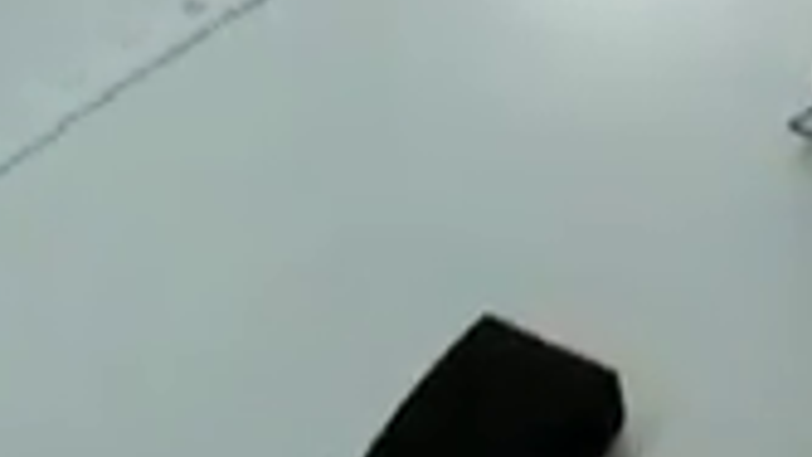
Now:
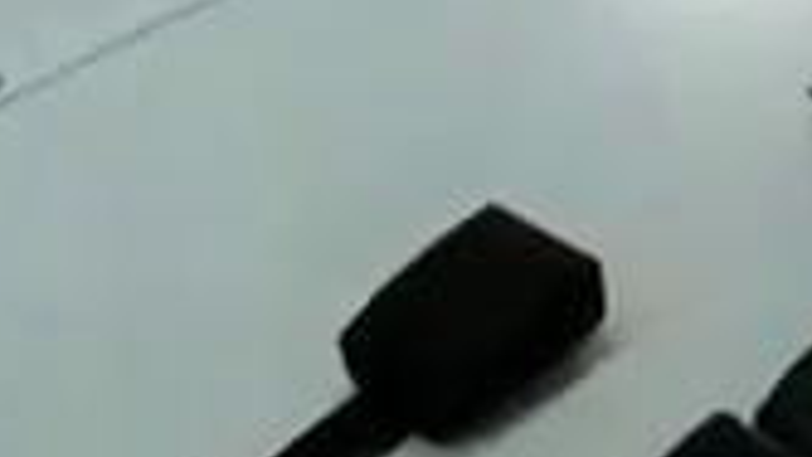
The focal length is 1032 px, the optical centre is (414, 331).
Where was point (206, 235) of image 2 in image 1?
[169, 368]
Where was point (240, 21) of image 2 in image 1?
[164, 105]
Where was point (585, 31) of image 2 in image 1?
[537, 79]
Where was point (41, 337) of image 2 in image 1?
out of view
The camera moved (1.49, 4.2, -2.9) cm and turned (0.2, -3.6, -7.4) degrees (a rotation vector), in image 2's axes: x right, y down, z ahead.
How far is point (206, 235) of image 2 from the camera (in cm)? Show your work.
In image 1: (169, 368)
Lens distortion: small
Corrected for the turn = (169, 368) rotated by (-0.2, 3.6, 7.4) degrees = (233, 344)
Disparity in y = 344 − 235 = 109 px
Pixels from centre = 344 − 331 = 13 px
Depth = (focal length × move down − pixels from centre × move ahead) / disparity = (1032 × 4.2 − 13 × (-2.9)) / 109 = (4334.4 − (-37.7)) / 109 = 4372.1 / 109 = 40.1 cm
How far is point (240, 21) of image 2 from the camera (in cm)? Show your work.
In image 1: (164, 105)
Lens distortion: too large to triangulate
Depth ≈ 52.9 cm
